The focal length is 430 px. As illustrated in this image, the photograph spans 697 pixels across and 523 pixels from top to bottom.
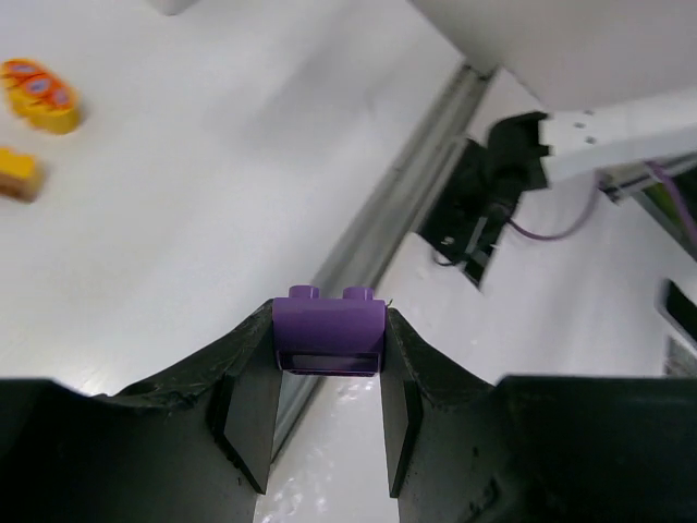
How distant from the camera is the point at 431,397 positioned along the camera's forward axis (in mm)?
69

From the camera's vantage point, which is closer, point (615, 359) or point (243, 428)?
point (243, 428)

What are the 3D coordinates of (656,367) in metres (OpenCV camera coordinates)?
(0.506, 0.168, 0.695)

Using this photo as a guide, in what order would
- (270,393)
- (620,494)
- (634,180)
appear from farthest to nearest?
(634,180)
(270,393)
(620,494)

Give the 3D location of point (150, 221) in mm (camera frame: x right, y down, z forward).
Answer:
(-190, -42, 409)

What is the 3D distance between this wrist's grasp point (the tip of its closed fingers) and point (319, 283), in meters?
0.33

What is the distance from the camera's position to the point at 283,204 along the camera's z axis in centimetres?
47.8

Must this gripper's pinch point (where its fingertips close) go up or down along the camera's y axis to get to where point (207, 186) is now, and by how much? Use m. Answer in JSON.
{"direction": "up", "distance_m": 0.098}

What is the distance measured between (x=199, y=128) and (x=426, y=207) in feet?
0.96

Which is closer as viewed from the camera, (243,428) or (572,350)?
(243,428)

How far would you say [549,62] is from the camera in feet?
2.24

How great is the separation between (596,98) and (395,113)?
0.35m

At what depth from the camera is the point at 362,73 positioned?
588 millimetres

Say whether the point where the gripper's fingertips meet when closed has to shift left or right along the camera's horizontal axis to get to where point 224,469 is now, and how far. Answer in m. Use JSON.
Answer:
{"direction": "left", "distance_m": 0.017}

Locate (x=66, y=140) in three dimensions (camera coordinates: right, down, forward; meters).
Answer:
(-0.263, -0.117, 0.396)

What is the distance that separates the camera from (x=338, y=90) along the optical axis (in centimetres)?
56.0

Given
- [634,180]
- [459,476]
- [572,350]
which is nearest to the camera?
[459,476]

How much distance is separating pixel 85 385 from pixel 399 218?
15.20 inches

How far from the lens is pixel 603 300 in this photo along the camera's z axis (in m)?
0.69

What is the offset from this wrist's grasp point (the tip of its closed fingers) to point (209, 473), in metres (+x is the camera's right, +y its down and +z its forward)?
(-0.017, 0.019, -0.078)

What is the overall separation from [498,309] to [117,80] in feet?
1.73

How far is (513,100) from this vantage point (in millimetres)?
714

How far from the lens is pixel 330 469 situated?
41.7 cm

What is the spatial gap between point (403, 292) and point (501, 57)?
47.3cm

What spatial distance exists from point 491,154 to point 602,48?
32.1cm

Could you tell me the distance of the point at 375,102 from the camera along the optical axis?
58.4cm

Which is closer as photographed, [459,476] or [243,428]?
[459,476]
